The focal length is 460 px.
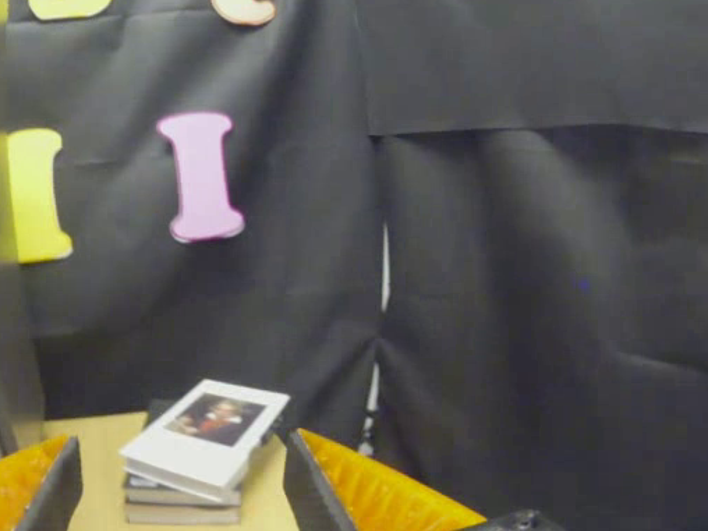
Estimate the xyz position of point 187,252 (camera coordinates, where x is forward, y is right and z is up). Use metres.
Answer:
(0.848, -0.330, 0.029)

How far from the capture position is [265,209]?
929 mm

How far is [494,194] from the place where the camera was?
2.773 feet

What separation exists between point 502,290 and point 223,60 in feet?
2.593

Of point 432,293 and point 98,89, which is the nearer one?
point 98,89

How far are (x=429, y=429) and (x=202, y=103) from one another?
973 mm

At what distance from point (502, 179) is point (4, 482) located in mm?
878

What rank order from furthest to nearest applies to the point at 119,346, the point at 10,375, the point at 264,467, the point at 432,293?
the point at 432,293
the point at 119,346
the point at 264,467
the point at 10,375

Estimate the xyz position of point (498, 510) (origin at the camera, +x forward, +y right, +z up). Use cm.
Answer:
(86.3, 40.2, -60.8)

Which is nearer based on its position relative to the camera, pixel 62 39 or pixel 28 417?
pixel 28 417

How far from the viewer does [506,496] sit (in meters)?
0.852

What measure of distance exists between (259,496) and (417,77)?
3.067 ft

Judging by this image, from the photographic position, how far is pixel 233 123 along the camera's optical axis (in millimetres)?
869

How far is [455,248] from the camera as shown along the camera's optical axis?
92.8 cm

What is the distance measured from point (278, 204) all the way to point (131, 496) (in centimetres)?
70.2

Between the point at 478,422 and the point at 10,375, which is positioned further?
the point at 478,422

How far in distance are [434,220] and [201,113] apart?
0.547 m

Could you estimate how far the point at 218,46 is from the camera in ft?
2.793

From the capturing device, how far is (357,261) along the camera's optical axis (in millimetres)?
1022

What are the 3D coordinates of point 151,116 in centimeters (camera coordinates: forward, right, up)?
(80.1, -39.1, 35.5)

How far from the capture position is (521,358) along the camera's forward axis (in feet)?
2.754

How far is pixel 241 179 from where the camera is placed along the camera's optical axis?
892mm

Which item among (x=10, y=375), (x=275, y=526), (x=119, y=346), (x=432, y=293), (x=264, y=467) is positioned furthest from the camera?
(x=432, y=293)
